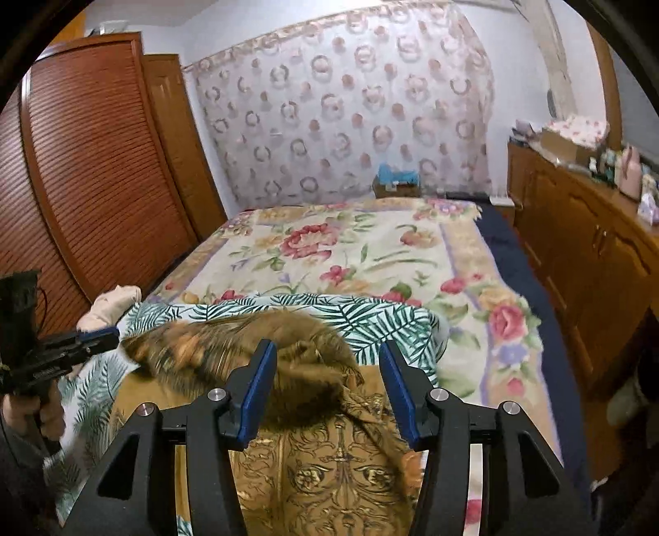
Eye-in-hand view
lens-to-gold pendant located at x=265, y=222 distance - not in view
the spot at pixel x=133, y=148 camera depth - 80.9 centimetres
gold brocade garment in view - true
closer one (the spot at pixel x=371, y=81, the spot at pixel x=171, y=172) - the spot at pixel x=171, y=172
